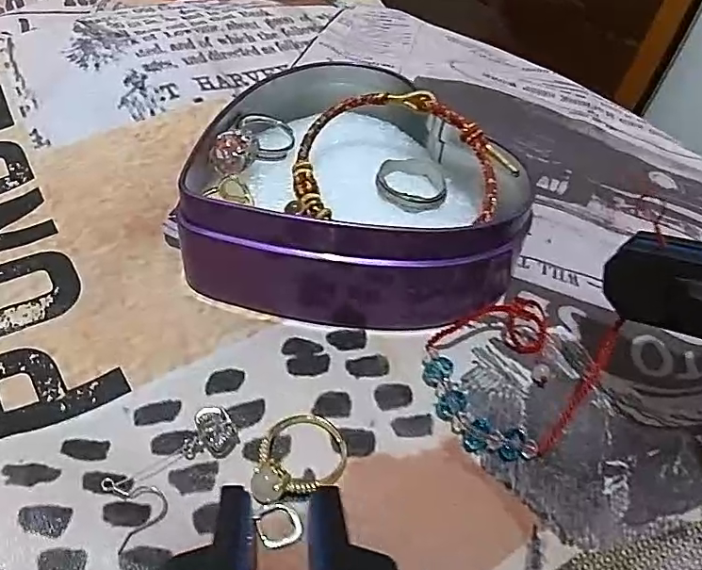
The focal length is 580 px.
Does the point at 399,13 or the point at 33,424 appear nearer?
the point at 33,424

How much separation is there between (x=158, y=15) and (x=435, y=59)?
140 millimetres

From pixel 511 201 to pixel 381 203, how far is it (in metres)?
0.038

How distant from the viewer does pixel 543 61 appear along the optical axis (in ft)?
6.199

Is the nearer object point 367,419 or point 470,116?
point 367,419

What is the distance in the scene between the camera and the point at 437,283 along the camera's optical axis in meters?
0.151

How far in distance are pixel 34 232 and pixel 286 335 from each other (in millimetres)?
90

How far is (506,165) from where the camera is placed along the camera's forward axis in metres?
0.169

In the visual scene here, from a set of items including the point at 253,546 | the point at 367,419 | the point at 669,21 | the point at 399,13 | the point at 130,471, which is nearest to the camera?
the point at 253,546

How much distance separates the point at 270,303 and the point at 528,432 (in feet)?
0.253

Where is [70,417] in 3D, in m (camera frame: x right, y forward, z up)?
(-0.069, 0.128, -0.032)

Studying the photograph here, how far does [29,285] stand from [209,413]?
0.069m

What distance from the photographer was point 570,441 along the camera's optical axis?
141 millimetres

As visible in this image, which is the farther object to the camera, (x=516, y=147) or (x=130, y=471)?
(x=516, y=147)

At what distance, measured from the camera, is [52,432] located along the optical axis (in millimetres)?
123

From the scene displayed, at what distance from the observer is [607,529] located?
11.7 centimetres

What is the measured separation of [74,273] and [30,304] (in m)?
0.017

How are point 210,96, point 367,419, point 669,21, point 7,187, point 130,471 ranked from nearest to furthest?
1. point 130,471
2. point 367,419
3. point 7,187
4. point 210,96
5. point 669,21

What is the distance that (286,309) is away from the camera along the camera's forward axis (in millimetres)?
158

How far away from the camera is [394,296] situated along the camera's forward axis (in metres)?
0.153

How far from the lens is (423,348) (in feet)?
0.520

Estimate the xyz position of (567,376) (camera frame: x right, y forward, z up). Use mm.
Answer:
(62, 156, -24)

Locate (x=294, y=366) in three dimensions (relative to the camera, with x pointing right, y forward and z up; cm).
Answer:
(-1.5, 14.9, -2.1)
